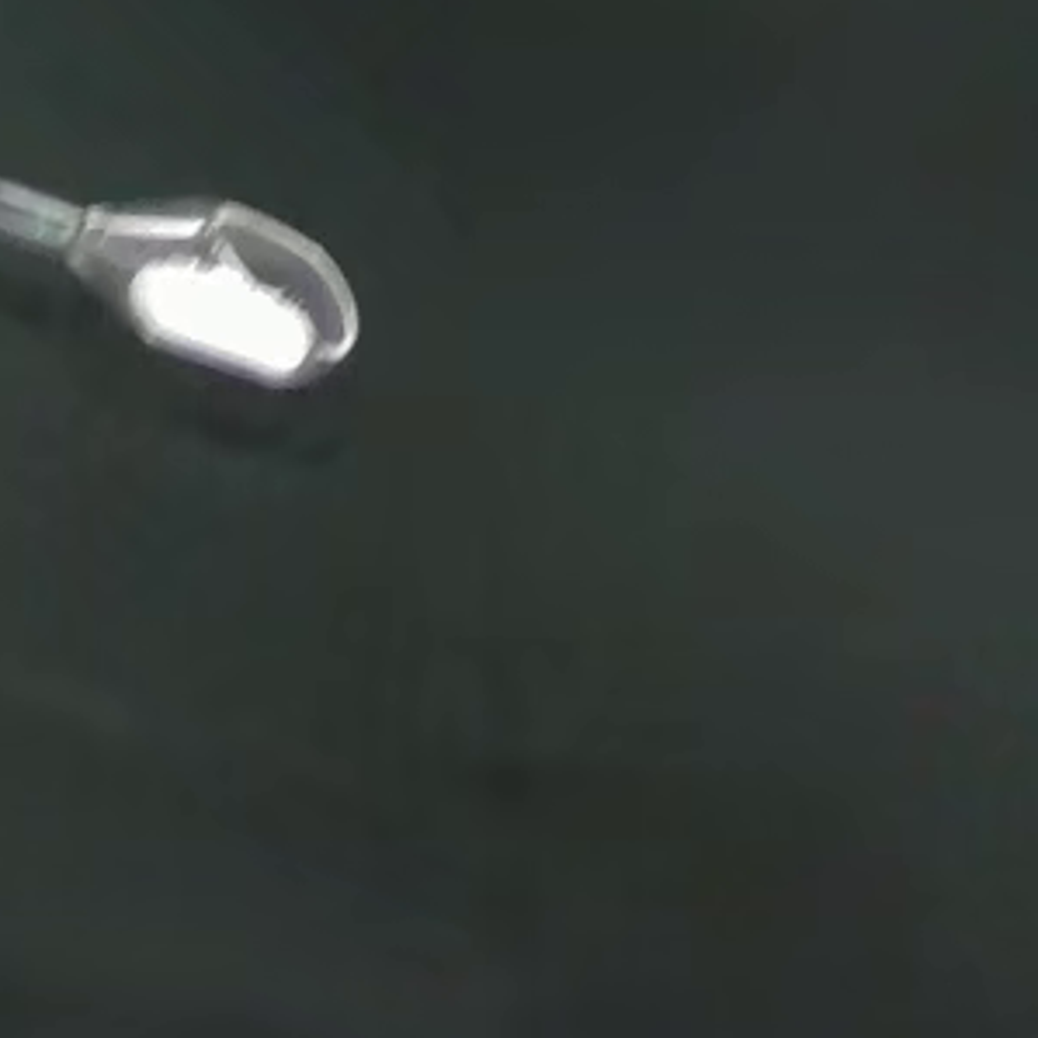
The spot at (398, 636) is 0.0 cm above the table.
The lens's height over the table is 34.9 cm.
